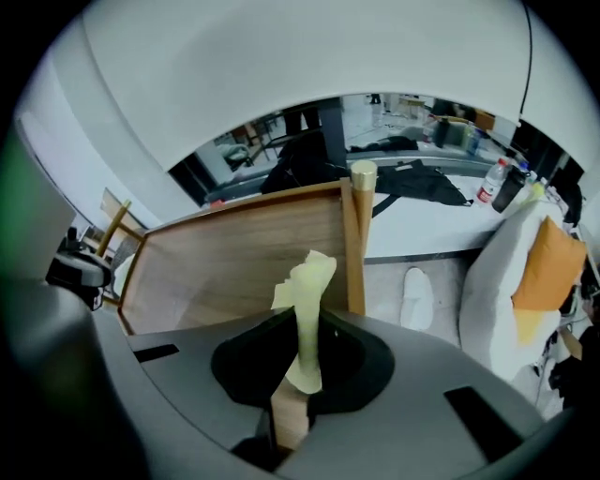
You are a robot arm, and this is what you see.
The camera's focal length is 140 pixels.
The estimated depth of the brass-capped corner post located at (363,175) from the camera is 11.6 cm.
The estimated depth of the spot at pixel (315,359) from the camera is 9.4 cm.
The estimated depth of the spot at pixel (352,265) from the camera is 10.7 cm.
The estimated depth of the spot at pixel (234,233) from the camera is 19.4 cm.
